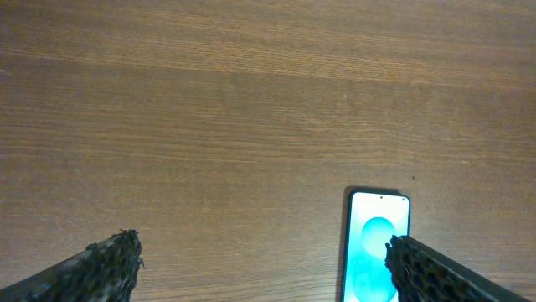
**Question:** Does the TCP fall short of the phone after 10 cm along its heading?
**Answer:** Yes.

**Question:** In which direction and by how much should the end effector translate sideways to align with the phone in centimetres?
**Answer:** Right by 13.2 cm.

